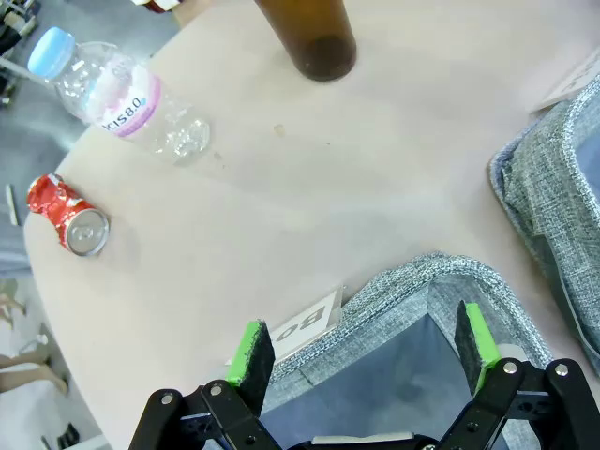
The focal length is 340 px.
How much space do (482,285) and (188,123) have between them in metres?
0.238

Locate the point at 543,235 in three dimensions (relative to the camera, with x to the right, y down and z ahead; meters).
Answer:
(0.142, 0.003, 0.163)

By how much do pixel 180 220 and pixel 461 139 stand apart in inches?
9.56

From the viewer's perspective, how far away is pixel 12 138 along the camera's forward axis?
1.744 meters

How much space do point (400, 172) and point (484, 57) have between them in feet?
0.424

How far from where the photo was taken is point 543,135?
14.1cm

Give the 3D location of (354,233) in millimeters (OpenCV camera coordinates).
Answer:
(40, 3, 247)

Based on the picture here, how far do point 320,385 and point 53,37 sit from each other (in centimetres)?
29.3

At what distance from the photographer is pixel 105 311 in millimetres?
307

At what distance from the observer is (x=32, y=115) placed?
168.6 cm

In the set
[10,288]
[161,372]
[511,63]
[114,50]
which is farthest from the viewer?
[10,288]

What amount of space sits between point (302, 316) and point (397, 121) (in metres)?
0.162

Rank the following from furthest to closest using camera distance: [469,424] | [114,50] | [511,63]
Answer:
[511,63], [114,50], [469,424]

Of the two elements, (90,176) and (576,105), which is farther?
(90,176)

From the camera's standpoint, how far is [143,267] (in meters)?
0.296

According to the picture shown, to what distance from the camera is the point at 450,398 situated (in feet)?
0.687

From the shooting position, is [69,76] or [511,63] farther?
[511,63]

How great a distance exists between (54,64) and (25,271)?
1.992 meters

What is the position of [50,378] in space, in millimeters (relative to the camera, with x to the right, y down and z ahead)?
(-1355, 804, 1359)

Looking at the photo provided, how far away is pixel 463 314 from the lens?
12.1 cm

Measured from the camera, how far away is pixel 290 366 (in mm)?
171

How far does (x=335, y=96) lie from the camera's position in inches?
10.26

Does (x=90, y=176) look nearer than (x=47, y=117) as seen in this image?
Yes
